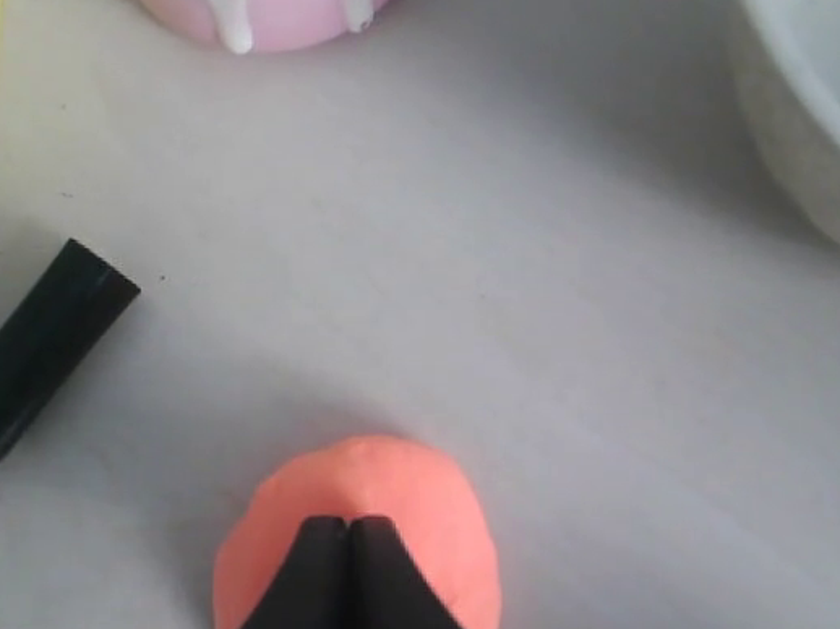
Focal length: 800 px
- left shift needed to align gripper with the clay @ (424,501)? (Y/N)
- N.
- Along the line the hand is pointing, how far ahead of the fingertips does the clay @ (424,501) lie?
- 1 centimeter.
